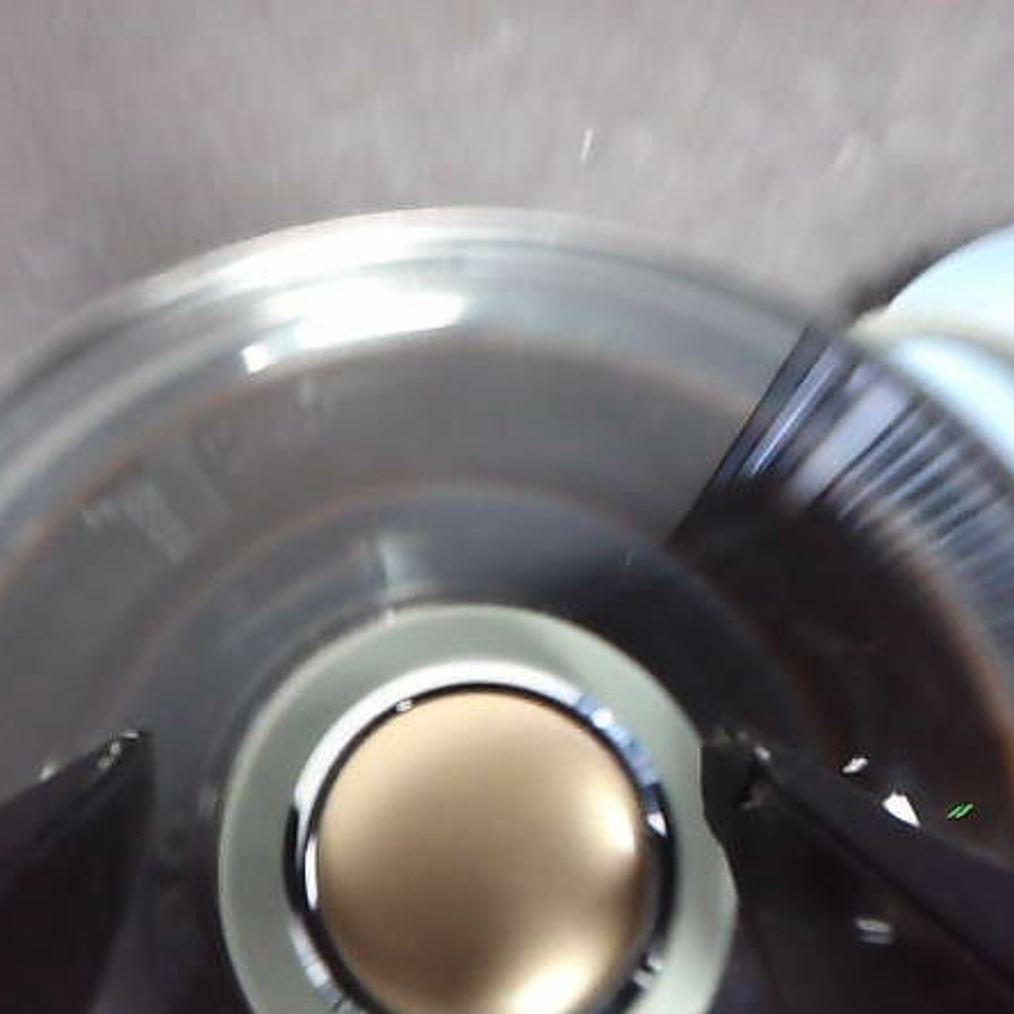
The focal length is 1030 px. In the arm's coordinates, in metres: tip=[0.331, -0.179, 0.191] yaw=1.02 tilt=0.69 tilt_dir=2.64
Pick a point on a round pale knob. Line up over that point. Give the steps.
Round pale knob: at (484, 871)
Where the gripper would land: (431, 757)
Error right in the picture ≈ 0.006 m
Error up in the picture ≈ -0.014 m
Picture right, in the arm's axes = (cos(yaw), sin(yaw)) = (cos(1.02), sin(1.02)) = (0.523, 0.852)
Picture up, in the arm's axes = (-sin(yaw), cos(yaw)) = (-0.852, 0.523)
Move = error right × picture right + error up × picture up = 0.006 × (0.523, 0.852) + (-0.014) × (-0.852, 0.523) = (0.015, -0.002) m
New position = tip + move = (0.331, -0.179) + (0.015, -0.002) = (0.346, -0.181) m
Distance to move = √(0.015² + (-0.002)²) = 0.015 m
Lined up before moving (within 0.02 m)? 0.015 < 0.02, so yes
